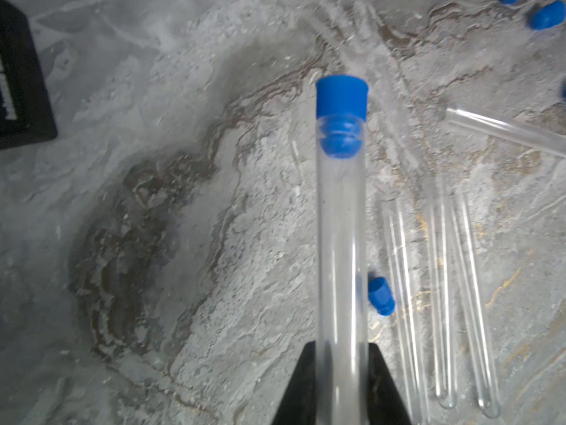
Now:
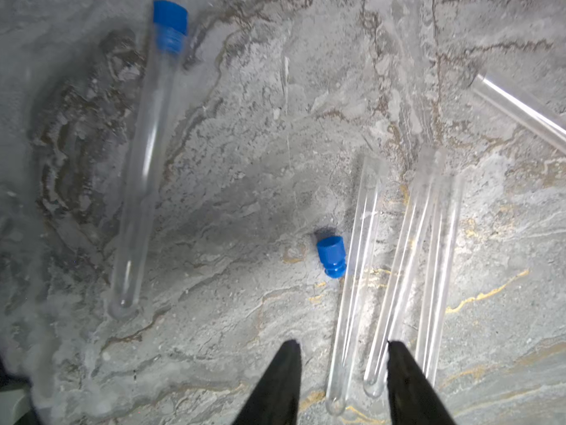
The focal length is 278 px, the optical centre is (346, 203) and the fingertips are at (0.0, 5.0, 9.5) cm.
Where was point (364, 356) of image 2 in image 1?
[430, 374]
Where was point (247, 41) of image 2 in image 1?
[256, 138]
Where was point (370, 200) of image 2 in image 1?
[396, 236]
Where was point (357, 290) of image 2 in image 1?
[409, 318]
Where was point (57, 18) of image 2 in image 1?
[78, 171]
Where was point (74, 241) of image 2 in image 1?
[139, 374]
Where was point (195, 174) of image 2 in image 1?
[240, 268]
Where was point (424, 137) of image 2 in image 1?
[422, 169]
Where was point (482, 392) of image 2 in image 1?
[533, 365]
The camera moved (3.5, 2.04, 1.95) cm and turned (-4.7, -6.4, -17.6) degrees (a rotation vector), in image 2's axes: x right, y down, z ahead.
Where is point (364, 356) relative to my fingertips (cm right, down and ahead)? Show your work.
Same point in image 1: (430, 374)
Lens distortion: small, but non-square pixels can throw off triangulation
Depth by eye ≈ 18.0 cm
Right of the camera ≈ 1.2 cm
Down from the camera ≈ 9.3 cm
From the fingertips = (right, down, depth) - fingertips = (1.2, 9.3, 18.0) - (0.0, 5.0, 9.5) = (1.2, 4.3, 8.5) cm
Between the fingers? no
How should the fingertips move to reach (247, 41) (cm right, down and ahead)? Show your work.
Same point in image 1: (256, 138)
Lens distortion: small
Without the rotation = (256, 138) rotated by (4.7, 6.4, 17.6) degrees = (314, 96)
Disparity in x = 314 - 247 = 67 px
Pixels from centre = 314 - 346 = -32 px
Depth = (focal length × move right - pixels from centre × move ahead) / disparity = (278 × 3.5 - (-32) × 1.95) / 67 = (973 - (-62.4)) / 67 = 1035.4 / 67 = 15.5 cm
Right of the camera ≈ -5.5 cm
Down from the camera ≈ -8.4 cm
From the fingertips = (right, down, depth) - fingertips = (-5.5, -8.4, 15.5) - (0.0, 5.0, 9.5) = (-5.5, -13.4, 6.0) cm
Between the fingers? no
